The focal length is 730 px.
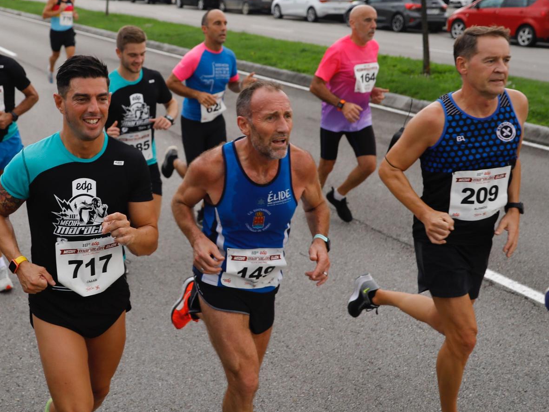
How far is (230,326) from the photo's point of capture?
3.24 meters

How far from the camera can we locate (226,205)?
3.22 meters

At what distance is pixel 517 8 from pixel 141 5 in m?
26.9

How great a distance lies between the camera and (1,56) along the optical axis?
5.88 meters

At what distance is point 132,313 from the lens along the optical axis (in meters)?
5.25

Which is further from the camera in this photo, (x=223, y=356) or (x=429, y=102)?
(x=429, y=102)

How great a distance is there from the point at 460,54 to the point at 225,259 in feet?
5.08

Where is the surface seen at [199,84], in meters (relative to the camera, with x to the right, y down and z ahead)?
(-0.69, -1.12, 6.70)

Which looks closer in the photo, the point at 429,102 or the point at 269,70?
the point at 429,102

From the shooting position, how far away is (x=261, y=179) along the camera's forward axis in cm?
319

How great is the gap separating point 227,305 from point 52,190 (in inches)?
36.0

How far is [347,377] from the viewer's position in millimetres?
4382

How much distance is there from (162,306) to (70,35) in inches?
456

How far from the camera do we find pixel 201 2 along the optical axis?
3953cm

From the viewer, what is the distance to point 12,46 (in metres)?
21.6

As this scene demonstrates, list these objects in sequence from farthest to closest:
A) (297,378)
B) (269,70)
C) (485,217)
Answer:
(269,70)
(297,378)
(485,217)

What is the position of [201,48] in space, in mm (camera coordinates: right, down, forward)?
(-669, -1445, 6701)

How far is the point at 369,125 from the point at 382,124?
4759 millimetres

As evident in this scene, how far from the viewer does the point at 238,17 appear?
3373cm

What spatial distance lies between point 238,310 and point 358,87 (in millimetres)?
3965

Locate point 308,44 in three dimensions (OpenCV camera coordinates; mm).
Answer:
(988, -4651, 20989)

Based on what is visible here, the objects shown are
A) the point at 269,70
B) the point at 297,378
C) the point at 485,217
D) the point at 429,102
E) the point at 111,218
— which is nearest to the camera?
the point at 111,218

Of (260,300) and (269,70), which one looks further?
(269,70)
